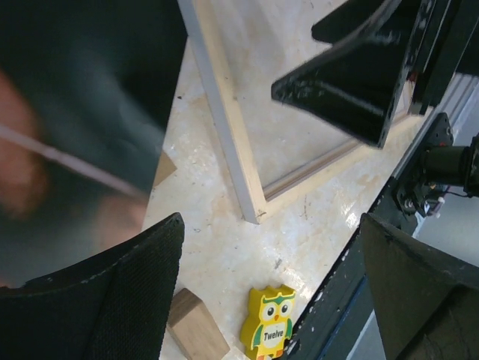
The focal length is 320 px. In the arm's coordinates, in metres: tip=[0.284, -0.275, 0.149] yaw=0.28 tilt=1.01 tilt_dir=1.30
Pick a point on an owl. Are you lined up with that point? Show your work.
Owl: pixel (266, 330)
Going straight down, the gripper lands at: (163, 196)
Gap right in the image ≈ 0.095 m
Gap up in the image ≈ -0.138 m
Image right, in the arm's axes = (cos(yaw), sin(yaw)) = (cos(0.28), sin(0.28)) = (0.961, 0.276)
Image up, in the arm's axes = (-sin(yaw), cos(yaw)) = (-0.276, 0.961)
Move = gap right × image right + gap up × image up = 0.095 × (0.961, 0.276) + (-0.138) × (-0.276, 0.961) = (0.129, -0.106) m
Goal = tip + move = (0.284, -0.275) + (0.129, -0.106) = (0.413, -0.381) m
Distance to move = √(0.129² + (-0.106)²) = 0.167 m
Lined up (within 0.02 m)? 0.167 ≥ 0.02, so no
